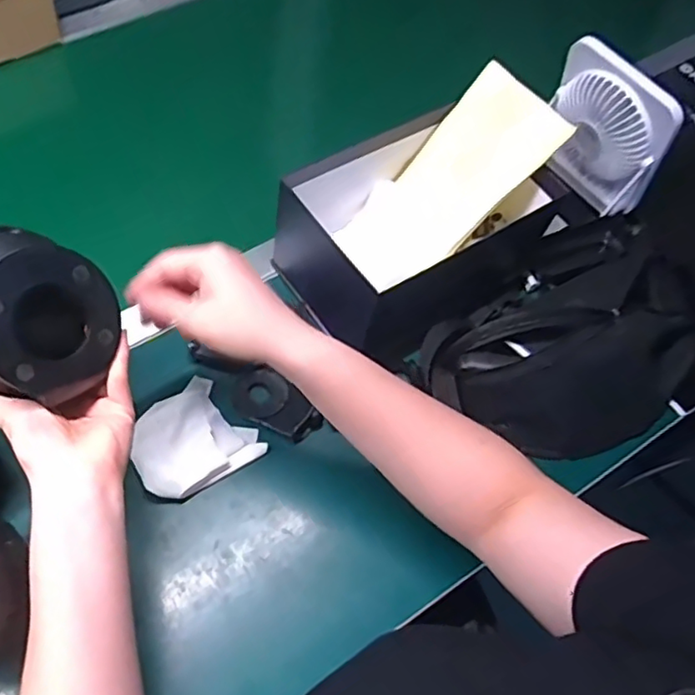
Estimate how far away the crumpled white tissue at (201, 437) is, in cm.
55.4
